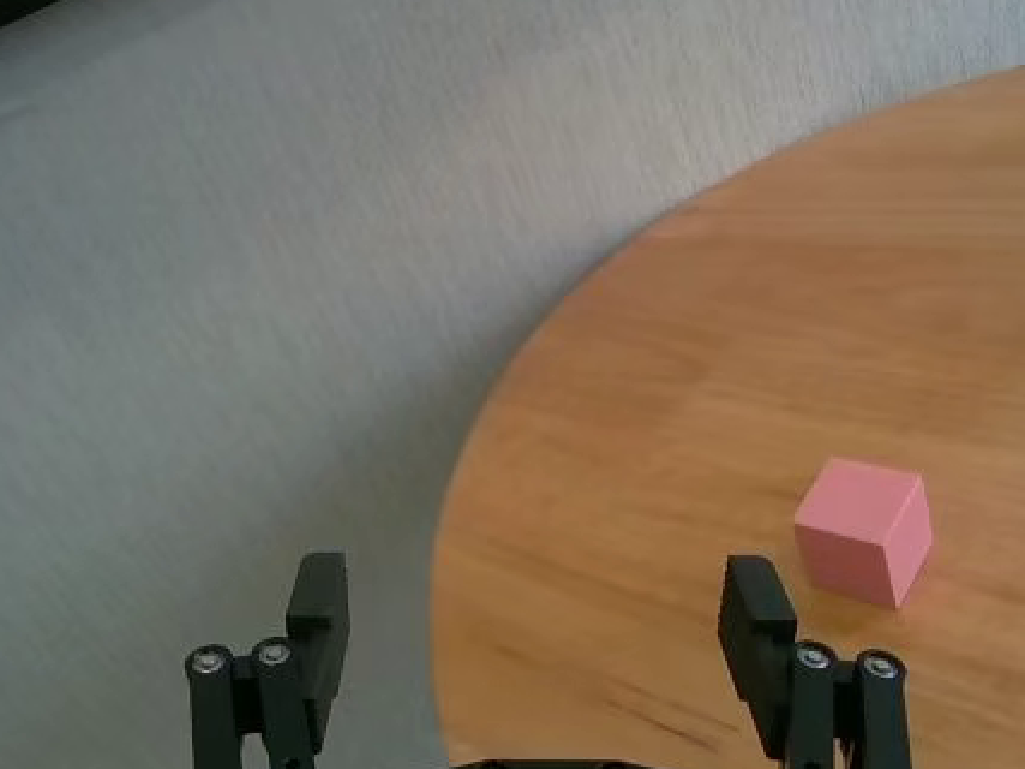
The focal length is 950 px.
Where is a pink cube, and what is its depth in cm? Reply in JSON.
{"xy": [862, 515], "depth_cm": 28.6}
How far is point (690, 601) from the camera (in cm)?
32.3
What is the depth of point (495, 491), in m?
0.411
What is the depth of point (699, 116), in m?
0.552
